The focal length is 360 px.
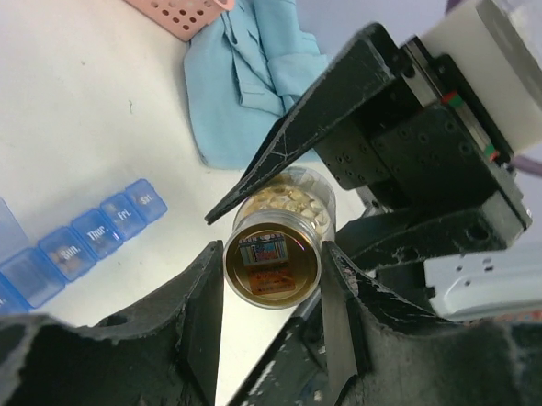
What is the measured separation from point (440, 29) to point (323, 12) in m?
0.605

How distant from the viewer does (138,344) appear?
0.108 feet

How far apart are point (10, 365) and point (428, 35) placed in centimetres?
15.1

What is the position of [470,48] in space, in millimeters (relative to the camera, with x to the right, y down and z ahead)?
(70, -54, 123)

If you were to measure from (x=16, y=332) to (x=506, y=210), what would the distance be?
0.152 m

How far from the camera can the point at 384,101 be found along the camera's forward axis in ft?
0.531

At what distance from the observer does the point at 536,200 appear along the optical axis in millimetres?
593

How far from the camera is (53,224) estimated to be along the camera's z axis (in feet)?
0.958

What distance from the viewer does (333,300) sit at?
0.279 feet

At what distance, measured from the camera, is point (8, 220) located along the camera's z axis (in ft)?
0.805

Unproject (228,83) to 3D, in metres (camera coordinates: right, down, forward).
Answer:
(-0.059, -0.165, 0.493)

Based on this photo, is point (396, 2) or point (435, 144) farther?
point (396, 2)

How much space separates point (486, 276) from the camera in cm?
37.6

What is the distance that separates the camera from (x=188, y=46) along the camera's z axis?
1.578ft

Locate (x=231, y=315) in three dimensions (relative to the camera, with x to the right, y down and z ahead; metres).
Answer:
(-0.008, 0.024, 0.077)

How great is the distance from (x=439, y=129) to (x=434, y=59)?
26mm

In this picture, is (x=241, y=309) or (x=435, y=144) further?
(x=435, y=144)

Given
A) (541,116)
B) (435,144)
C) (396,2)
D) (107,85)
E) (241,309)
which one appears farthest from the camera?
(396,2)

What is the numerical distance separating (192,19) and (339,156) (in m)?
0.354

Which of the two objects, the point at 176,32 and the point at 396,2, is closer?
the point at 176,32

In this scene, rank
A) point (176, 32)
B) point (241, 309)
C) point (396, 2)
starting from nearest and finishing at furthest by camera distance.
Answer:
point (241, 309), point (176, 32), point (396, 2)

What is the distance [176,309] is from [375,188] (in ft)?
0.493

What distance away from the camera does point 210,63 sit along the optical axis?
1.500 ft
